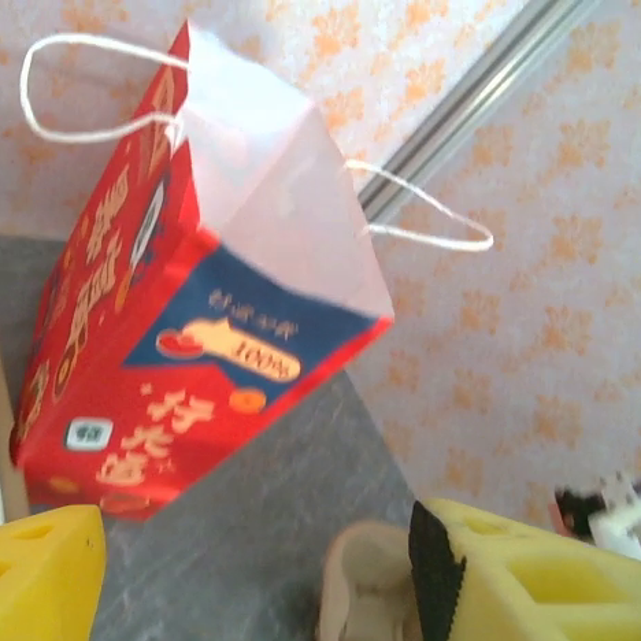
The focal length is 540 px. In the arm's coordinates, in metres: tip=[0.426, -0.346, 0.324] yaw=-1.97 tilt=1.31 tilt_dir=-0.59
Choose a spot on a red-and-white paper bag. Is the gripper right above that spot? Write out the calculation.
Red-and-white paper bag: at (188, 356)
Going straight down, the gripper lands: below the picture
Offset right in the picture: about 0.031 m
Offset up in the picture: about 0.139 m
Picture right, in the arm's axes = (cos(yaw), sin(yaw)) = (cos(-1.97), sin(-1.97)) = (-0.389, -0.921)
Picture up, in the arm's axes = (-sin(yaw), cos(yaw)) = (0.921, -0.389)
Move = offset right * picture right + offset up * picture up = 0.031 * (-0.389, -0.921) + 0.139 * (0.921, -0.389) = (0.116, -0.083) m
New position = tip + move = (0.426, -0.346) + (0.116, -0.083) = (0.542, -0.429) m
Distance to move = sqrt(0.116^2 + (-0.083)^2) = 0.143 m
Lined up (within 0.02 m)? 0.143 >= 0.02, so no
